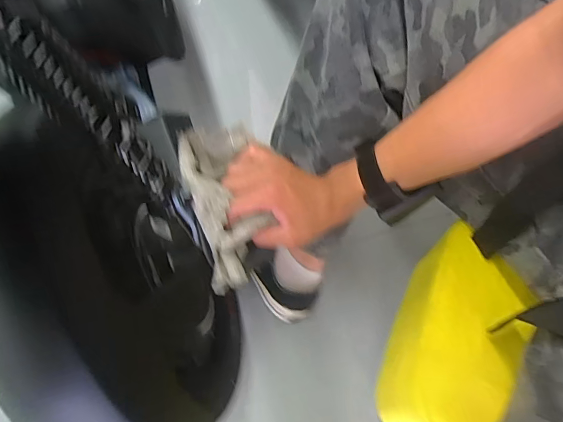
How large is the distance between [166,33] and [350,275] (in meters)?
0.47

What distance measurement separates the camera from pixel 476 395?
37.8cm

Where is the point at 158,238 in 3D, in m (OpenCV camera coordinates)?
(-0.143, 0.032, 0.471)

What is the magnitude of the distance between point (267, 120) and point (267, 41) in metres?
0.37

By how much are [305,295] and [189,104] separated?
1.38m

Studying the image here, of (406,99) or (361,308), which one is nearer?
(406,99)

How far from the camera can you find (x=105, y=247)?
0.42 metres

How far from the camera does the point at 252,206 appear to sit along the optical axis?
394 mm

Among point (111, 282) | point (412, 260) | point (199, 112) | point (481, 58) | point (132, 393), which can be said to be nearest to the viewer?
point (481, 58)

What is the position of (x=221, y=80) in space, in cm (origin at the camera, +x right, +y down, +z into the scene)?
(-26.2, -56.4, 175.5)

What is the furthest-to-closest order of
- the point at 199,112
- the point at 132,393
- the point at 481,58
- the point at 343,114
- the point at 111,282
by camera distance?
1. the point at 199,112
2. the point at 343,114
3. the point at 111,282
4. the point at 132,393
5. the point at 481,58

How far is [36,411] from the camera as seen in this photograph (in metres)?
0.30

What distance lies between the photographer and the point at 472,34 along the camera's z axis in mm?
379

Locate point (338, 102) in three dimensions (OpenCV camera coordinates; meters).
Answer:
(0.065, -0.124, 0.461)

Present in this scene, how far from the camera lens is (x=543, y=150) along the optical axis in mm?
364

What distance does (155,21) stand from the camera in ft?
1.80

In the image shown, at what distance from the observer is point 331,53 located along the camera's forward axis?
0.46 m

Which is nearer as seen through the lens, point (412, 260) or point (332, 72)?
point (332, 72)

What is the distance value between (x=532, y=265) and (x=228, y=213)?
0.969ft

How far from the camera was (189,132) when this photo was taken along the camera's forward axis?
17.15 inches

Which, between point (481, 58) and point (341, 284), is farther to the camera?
point (341, 284)

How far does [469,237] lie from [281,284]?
0.26 m

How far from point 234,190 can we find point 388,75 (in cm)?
20.0
